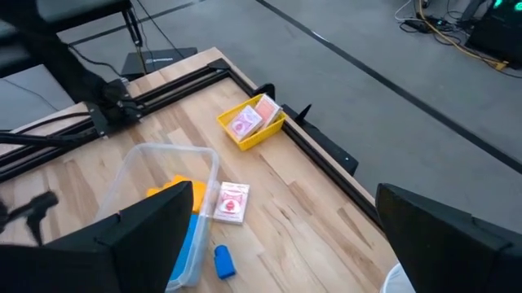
the pink-white card at <231, 206> overall length	9.2 centimeters
object width the pink-white card at <231, 206>	6.3 centimeters
depth to the pink-white card at <231, 206>	59.5 centimeters
